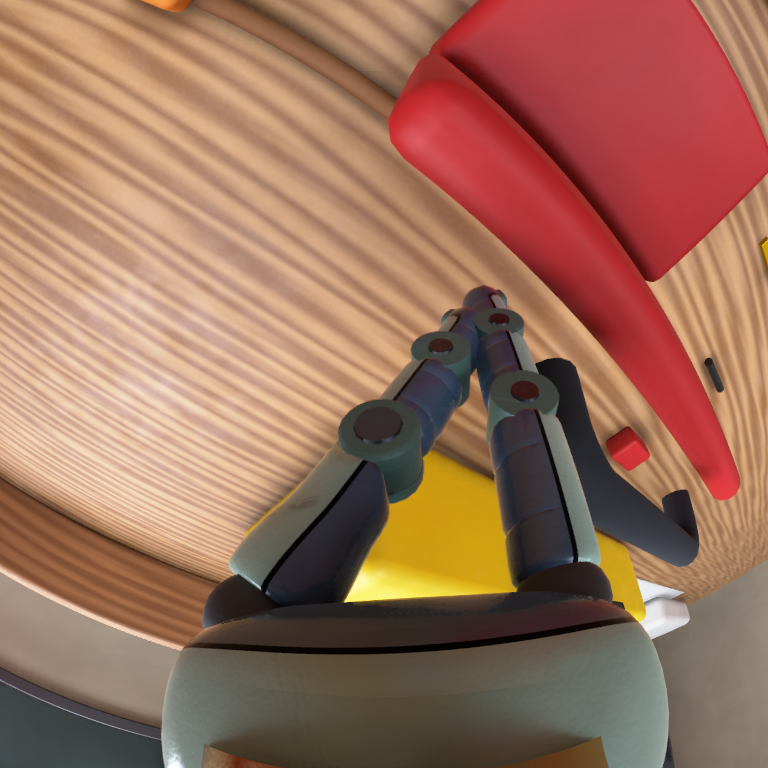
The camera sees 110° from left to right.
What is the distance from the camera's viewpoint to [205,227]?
0.908 feet

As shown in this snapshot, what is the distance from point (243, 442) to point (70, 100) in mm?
400

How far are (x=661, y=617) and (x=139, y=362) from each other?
1.661 metres

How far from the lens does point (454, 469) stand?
0.437m

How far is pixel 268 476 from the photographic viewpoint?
49.1 centimetres

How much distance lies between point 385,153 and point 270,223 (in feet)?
0.331

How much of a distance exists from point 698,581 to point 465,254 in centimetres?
166.8

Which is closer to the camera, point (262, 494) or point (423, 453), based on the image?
point (423, 453)

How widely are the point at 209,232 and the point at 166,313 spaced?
0.096m

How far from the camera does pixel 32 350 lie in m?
0.347

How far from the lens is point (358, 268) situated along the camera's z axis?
1.005 ft

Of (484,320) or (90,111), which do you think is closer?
(484,320)

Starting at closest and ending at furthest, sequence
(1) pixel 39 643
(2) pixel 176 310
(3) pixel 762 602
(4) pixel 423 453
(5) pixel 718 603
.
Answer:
(4) pixel 423 453 → (2) pixel 176 310 → (1) pixel 39 643 → (3) pixel 762 602 → (5) pixel 718 603

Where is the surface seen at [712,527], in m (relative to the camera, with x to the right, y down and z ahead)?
(0.823, 0.360, 0.713)

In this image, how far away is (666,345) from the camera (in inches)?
3.14

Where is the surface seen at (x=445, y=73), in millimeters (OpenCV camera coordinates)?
(11, -57, 57)

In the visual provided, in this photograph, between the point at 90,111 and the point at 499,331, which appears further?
the point at 90,111

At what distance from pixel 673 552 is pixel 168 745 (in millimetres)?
124

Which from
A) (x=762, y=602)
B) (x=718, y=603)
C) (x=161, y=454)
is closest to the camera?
(x=161, y=454)

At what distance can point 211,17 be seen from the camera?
0.169 meters

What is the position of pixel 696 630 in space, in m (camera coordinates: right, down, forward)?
(2.481, 1.957, 2.033)

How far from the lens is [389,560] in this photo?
0.973 feet

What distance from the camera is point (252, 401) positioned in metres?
0.402
